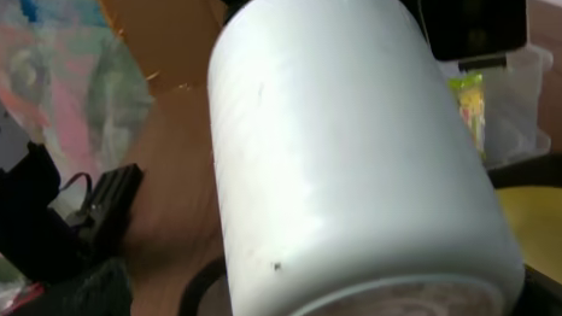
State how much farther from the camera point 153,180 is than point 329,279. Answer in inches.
21.7in
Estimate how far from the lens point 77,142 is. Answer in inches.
46.9in
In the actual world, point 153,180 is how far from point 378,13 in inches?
22.4in
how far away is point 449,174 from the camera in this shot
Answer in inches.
2.8in
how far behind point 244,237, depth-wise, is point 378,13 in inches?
0.9in
